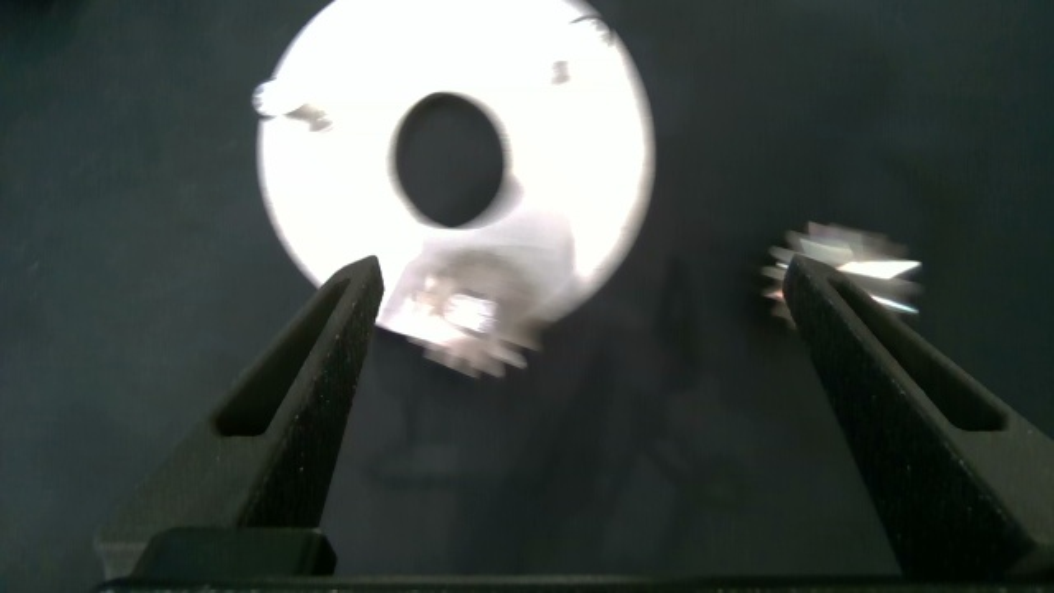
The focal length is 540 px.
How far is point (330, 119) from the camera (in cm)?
18.8
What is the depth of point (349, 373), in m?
0.105
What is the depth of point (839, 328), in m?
0.102
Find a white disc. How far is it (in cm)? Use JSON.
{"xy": [524, 58], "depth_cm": 18.7}
